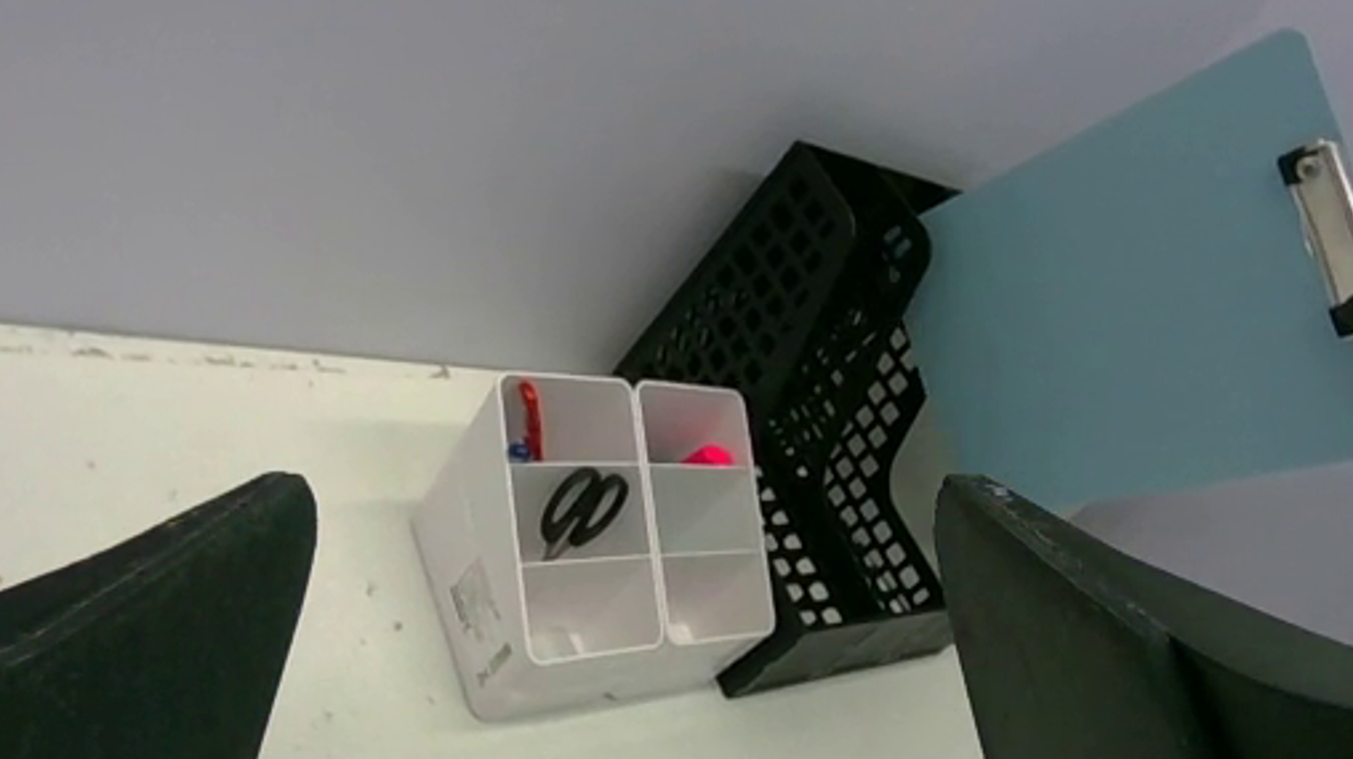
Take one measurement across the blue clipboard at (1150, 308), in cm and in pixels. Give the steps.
Actual size ≈ 21.3 cm
Edges: (1087, 134), (1213, 480)
Apparent size = √((1213 - 1087)² + (480 - 134)²) = 368 px
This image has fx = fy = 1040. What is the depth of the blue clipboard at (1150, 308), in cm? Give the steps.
Distance = focal length × actual size / apparent size = 1040 × 21.3 / 368 = 60.2 cm
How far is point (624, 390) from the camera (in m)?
0.639
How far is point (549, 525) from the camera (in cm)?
60.3
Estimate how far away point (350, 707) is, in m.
0.546
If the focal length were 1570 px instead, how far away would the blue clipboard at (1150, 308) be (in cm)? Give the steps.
Distance = focal length × actual size / apparent size = 1570 × 21.3 / 368 = 90.9 cm
